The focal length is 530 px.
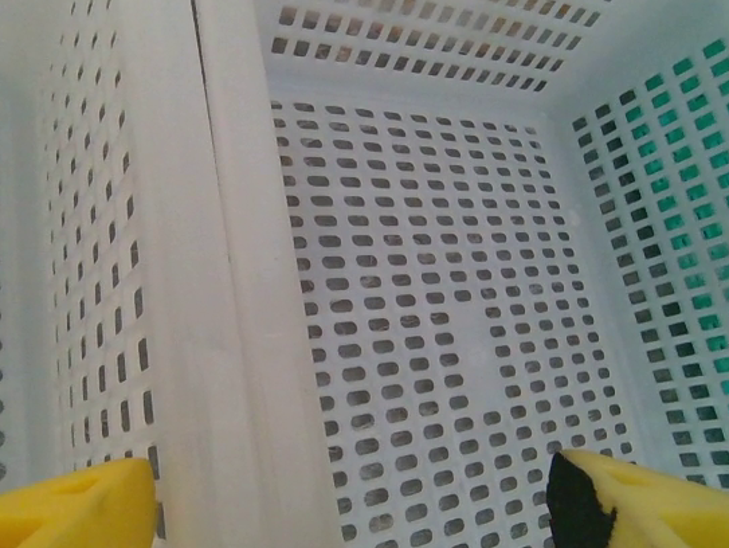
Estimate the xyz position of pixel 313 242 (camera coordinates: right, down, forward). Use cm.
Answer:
(-2.1, -1.3, 22.1)

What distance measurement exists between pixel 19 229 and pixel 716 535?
19.9cm

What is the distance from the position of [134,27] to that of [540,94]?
24.8 cm

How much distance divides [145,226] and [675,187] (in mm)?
264

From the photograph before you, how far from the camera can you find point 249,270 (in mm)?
98

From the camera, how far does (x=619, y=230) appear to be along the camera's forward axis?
28.8 cm

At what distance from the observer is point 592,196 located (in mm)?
298

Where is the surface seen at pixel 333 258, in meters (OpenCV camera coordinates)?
(-0.013, -0.006, 0.223)

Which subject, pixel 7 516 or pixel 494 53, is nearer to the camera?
pixel 7 516

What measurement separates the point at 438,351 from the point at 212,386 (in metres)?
0.154

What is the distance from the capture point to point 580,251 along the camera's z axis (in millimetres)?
294

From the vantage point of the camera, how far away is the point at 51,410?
6.36 inches

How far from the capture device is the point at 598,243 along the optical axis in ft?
0.967

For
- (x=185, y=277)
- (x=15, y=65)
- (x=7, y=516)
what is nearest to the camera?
(x=7, y=516)

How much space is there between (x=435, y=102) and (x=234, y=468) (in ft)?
0.761

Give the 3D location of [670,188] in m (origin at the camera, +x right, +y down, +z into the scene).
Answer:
(0.155, -0.043, 0.270)

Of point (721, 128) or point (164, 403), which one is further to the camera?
point (721, 128)

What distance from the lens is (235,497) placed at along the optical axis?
0.281ft

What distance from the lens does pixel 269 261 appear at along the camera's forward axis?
101 millimetres

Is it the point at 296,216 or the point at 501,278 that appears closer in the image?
the point at 296,216

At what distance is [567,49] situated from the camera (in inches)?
10.88

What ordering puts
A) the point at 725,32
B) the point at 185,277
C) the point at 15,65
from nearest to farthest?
the point at 185,277 → the point at 15,65 → the point at 725,32

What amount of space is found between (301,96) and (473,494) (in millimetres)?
188
